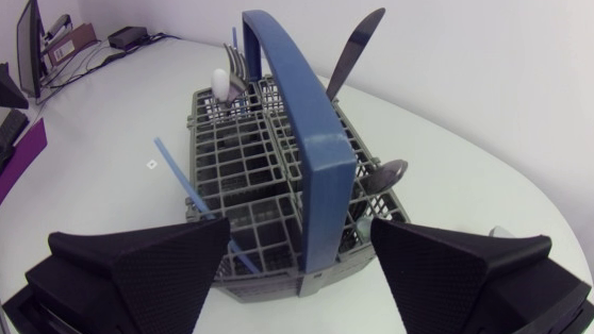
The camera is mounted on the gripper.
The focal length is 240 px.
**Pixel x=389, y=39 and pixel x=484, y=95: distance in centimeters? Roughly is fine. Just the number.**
21

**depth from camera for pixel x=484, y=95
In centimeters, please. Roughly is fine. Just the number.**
33

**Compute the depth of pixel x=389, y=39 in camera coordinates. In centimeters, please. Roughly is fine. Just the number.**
38

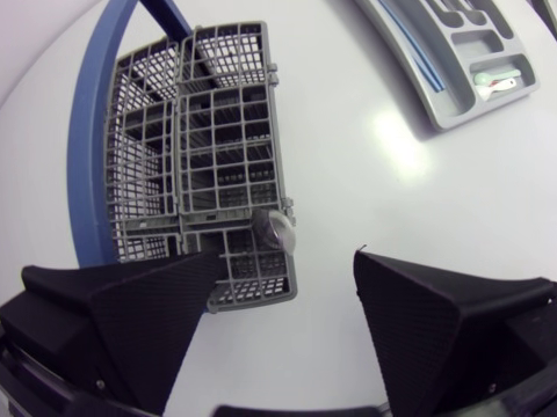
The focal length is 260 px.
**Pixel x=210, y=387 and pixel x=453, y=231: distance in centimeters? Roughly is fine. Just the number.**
38

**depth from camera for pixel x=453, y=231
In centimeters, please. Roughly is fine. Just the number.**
28

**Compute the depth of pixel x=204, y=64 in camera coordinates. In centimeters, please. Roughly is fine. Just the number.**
18

